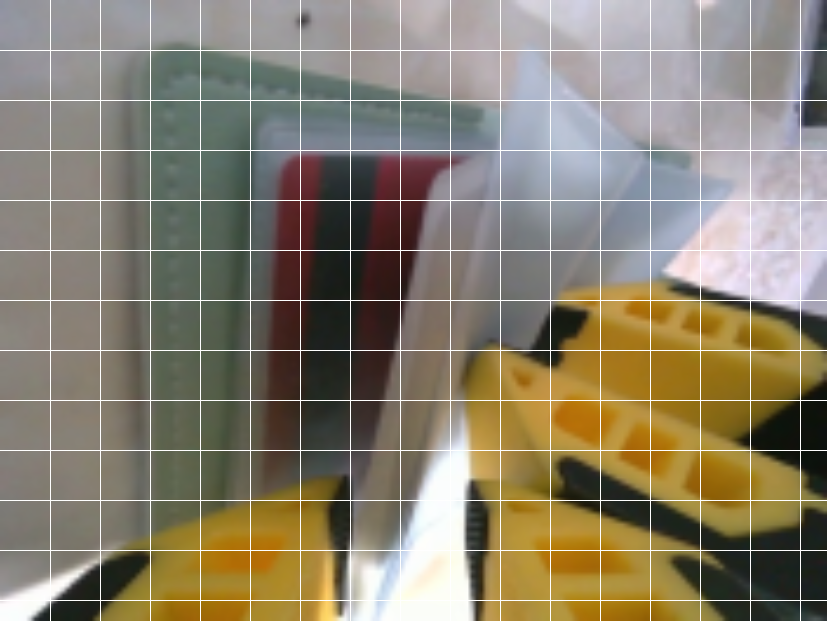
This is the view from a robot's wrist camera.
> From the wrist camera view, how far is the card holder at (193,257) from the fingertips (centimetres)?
5.7 cm
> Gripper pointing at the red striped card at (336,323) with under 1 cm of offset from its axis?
no
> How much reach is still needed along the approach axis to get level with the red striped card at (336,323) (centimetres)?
1.1 cm
